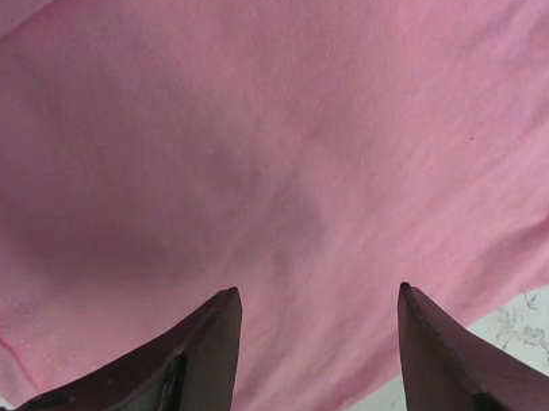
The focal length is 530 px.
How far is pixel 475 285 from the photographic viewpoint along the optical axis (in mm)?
213

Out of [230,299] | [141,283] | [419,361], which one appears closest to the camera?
[419,361]

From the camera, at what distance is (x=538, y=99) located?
0.172 m

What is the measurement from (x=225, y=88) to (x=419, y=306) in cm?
7.2

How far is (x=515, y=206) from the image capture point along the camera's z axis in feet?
0.644

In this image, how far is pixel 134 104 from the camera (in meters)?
0.132

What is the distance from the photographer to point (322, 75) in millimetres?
143

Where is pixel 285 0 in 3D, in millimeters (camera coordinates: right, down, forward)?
(3, -49, 130)

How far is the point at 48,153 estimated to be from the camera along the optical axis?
132 mm

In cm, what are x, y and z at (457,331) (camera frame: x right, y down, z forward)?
(3.7, 2.6, 10.4)

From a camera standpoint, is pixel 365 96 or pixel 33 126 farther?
pixel 365 96

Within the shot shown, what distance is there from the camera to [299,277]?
17.8 centimetres

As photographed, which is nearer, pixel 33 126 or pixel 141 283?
pixel 33 126

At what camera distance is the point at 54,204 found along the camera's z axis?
0.139 m

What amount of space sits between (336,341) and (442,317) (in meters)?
0.093

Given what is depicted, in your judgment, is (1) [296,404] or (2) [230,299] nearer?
(2) [230,299]

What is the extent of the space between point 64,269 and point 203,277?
0.039 m

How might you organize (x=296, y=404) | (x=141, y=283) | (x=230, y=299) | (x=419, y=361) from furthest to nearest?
(x=296, y=404), (x=141, y=283), (x=230, y=299), (x=419, y=361)

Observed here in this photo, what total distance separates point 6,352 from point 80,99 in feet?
0.258

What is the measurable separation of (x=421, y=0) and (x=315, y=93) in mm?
37

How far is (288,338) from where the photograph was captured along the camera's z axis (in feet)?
0.628

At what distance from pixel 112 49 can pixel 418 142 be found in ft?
0.303

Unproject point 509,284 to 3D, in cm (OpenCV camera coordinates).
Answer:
(10.1, 3.4, 21.9)
